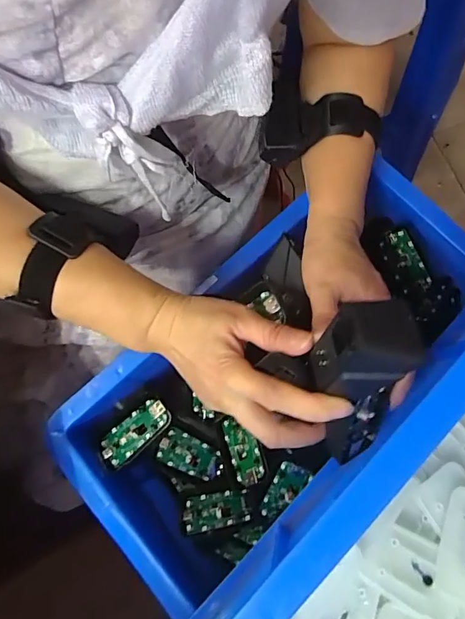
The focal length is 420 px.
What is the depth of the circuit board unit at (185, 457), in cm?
40.9
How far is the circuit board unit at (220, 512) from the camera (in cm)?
38.0
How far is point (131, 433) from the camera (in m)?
0.382
